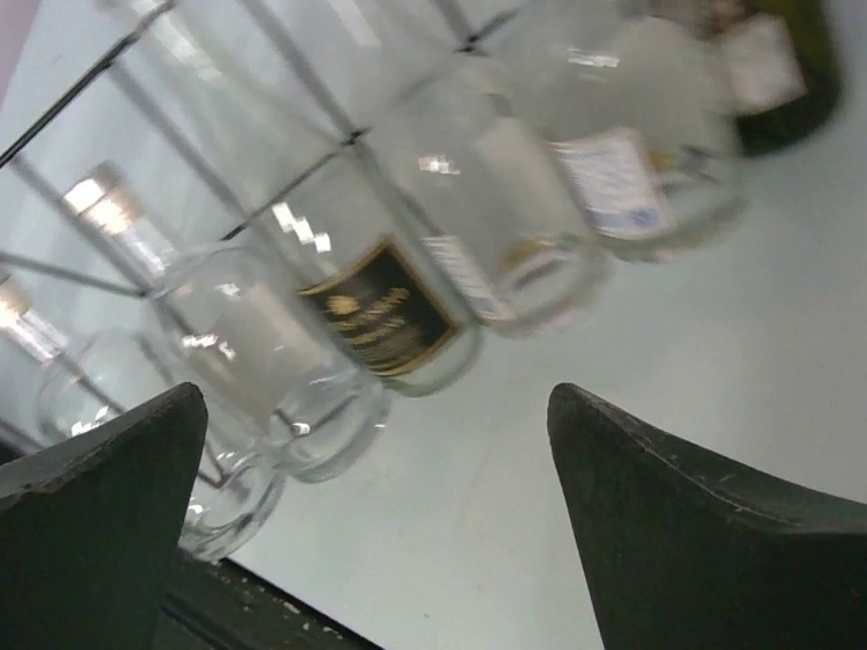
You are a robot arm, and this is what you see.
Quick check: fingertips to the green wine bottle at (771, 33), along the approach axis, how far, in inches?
About 9.2 in.
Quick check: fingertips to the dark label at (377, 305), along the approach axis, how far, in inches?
About 5.8 in.
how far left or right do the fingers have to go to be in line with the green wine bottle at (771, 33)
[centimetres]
Estimate: 21.2 cm right.
